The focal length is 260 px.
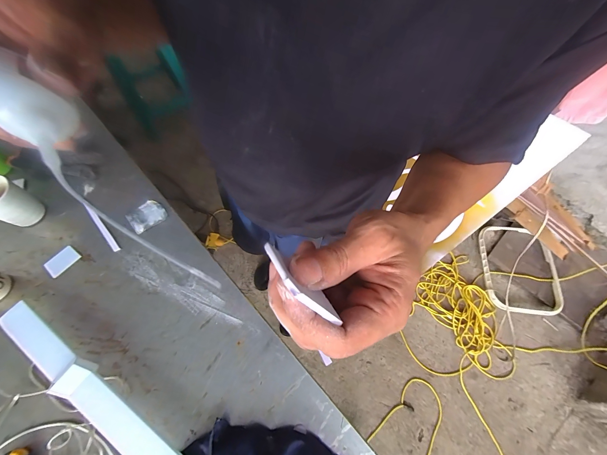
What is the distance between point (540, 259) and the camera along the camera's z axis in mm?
1385

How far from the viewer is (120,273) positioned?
514mm

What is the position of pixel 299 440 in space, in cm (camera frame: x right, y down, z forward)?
(-0.6, 32.3, 39.4)

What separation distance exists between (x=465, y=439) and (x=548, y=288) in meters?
0.850

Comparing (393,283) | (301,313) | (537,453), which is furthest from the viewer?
(537,453)

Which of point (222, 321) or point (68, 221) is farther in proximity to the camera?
point (68, 221)

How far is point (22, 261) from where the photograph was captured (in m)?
0.514

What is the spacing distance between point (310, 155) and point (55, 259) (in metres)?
0.580

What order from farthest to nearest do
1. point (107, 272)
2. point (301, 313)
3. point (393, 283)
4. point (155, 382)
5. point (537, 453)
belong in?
point (537, 453)
point (107, 272)
point (155, 382)
point (393, 283)
point (301, 313)

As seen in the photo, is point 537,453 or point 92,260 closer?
point 92,260

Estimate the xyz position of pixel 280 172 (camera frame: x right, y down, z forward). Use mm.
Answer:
(-28, -65, 310)

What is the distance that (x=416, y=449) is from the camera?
103.6 centimetres

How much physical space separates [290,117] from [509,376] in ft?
4.955

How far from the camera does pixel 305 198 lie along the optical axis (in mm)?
343

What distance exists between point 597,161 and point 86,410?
1.878 meters

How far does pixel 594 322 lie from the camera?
1.284 meters

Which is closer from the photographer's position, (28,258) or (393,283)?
(393,283)

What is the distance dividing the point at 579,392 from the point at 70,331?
1.840 meters

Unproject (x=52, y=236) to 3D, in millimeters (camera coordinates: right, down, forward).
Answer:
(-526, 18, 546)

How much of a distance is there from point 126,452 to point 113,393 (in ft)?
0.291

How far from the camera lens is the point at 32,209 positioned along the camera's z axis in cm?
53.5

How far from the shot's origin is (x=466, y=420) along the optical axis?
108.4cm

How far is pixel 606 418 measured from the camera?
3.458ft
